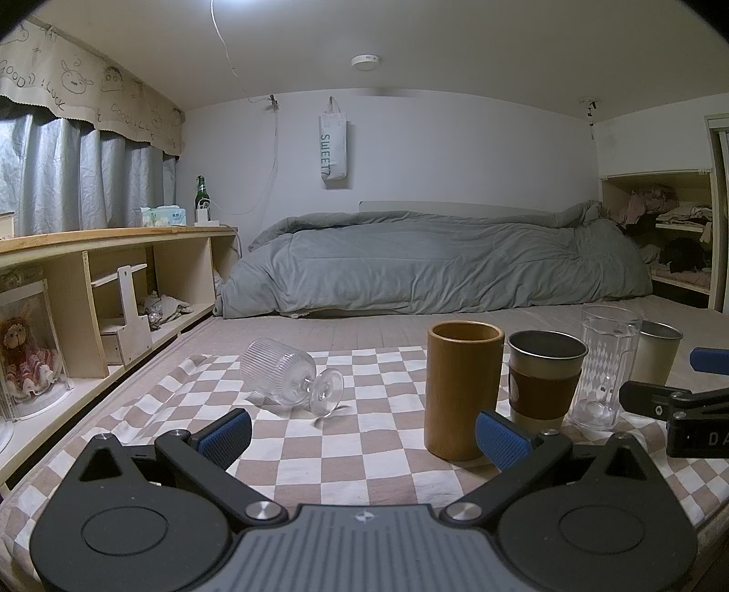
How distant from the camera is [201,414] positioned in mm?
390

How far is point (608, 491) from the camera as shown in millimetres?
55

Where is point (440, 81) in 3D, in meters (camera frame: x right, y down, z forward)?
(0.356, -1.161, 1.229)

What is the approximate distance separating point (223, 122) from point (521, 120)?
1.505 meters

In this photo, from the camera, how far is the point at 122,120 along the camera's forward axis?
81.8 centimetres

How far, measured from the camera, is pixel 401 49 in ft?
3.149

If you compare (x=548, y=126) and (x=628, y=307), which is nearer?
(x=628, y=307)

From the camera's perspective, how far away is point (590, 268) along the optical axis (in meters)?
1.243

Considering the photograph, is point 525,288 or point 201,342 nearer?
point 201,342

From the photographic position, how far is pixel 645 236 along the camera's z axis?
1.323m

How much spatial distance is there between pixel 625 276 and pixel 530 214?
56.7cm

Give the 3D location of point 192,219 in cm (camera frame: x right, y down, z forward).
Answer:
(-81.9, -54.3, 142.3)

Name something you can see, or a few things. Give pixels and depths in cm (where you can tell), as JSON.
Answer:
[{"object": "checkered cloth", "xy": [365, 460], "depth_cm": 31.5}, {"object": "clear ribbed stemmed glass", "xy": [287, 380]}]

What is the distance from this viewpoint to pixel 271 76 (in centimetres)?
110.3

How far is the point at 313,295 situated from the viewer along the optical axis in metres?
1.128

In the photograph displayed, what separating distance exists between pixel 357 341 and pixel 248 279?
47.7 cm

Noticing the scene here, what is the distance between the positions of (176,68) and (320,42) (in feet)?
1.850

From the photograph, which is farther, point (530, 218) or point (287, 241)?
point (530, 218)
